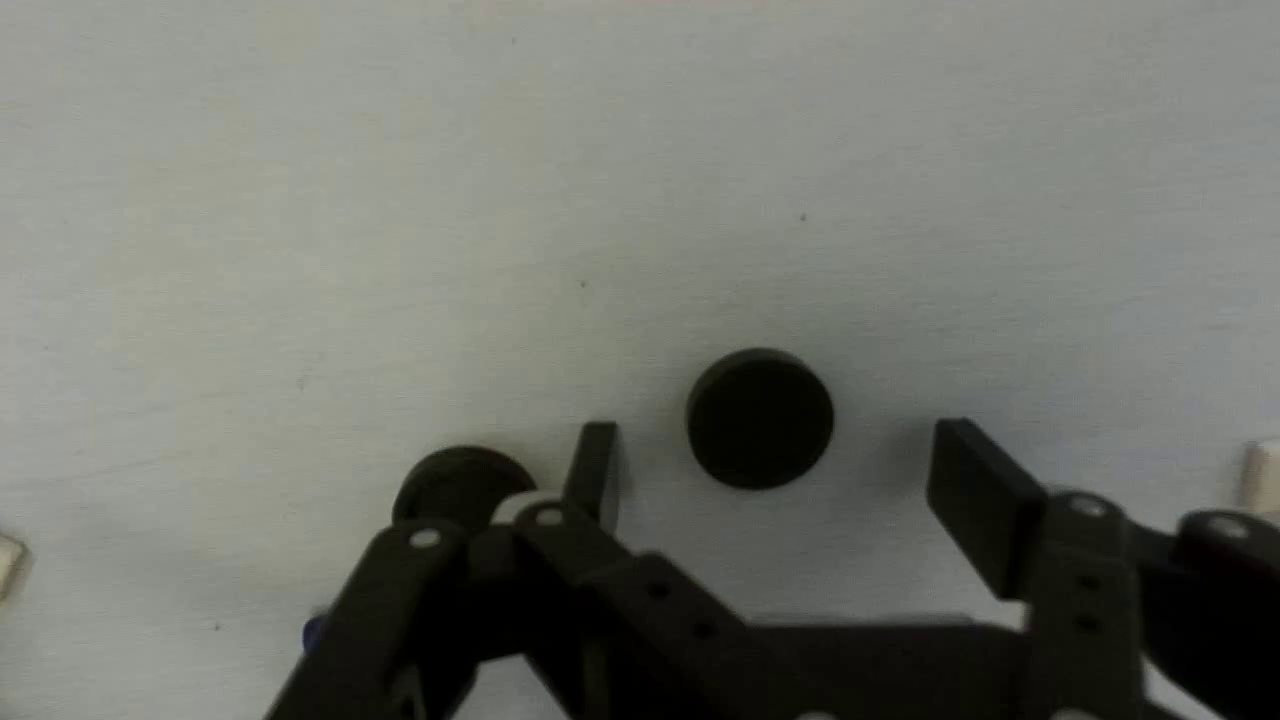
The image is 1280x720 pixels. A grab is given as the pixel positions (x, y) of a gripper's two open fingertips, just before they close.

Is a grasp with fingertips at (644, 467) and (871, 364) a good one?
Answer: Yes

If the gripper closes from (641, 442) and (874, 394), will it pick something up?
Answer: Yes

